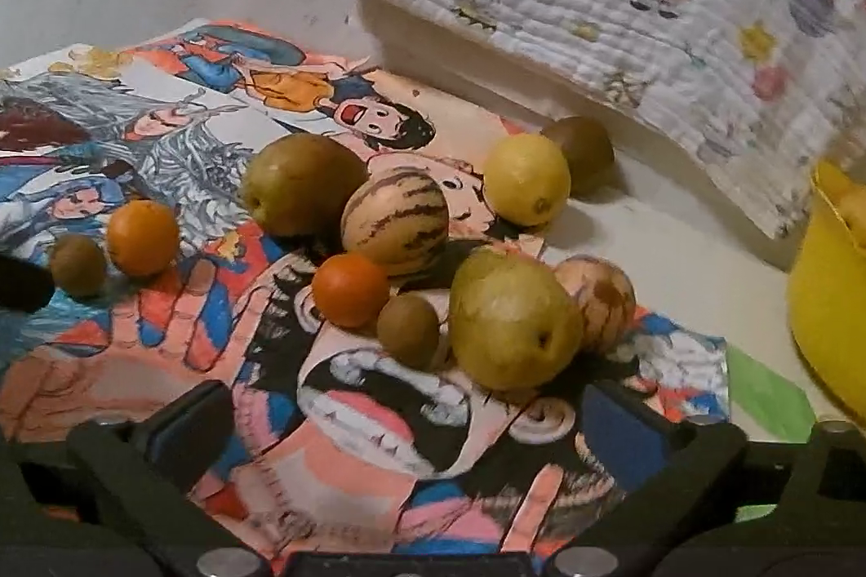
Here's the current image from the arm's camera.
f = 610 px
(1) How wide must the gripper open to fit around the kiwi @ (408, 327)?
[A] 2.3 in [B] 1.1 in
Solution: B
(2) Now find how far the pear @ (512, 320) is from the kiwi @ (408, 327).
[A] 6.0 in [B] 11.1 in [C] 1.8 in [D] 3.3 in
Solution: C
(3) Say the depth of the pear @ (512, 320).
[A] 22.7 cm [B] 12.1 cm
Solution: A
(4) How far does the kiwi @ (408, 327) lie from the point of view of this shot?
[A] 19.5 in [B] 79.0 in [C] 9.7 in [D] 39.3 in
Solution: C
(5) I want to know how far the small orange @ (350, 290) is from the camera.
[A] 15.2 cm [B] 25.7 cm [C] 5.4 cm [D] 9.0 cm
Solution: B
